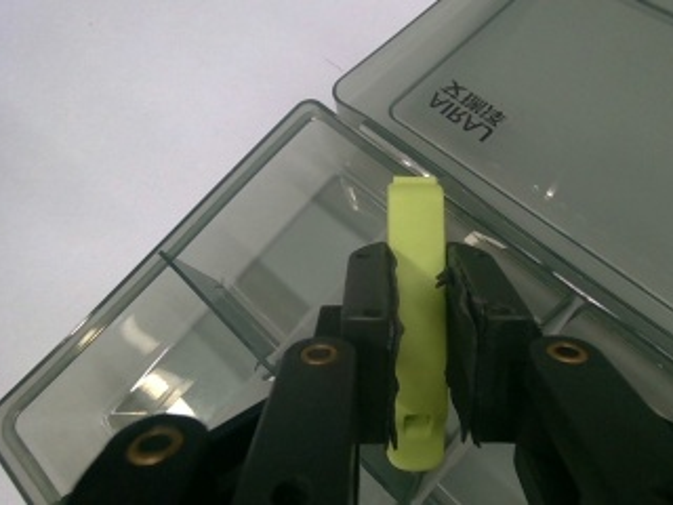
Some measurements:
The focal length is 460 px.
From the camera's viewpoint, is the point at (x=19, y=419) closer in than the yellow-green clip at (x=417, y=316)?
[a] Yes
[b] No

b

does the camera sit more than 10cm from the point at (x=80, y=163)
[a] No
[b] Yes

b

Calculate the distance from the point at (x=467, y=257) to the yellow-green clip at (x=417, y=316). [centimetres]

1.5cm

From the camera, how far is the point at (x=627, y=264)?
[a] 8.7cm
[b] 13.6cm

b

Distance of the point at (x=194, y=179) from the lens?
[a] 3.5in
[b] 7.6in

b

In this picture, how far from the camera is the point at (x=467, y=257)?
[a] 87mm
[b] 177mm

a

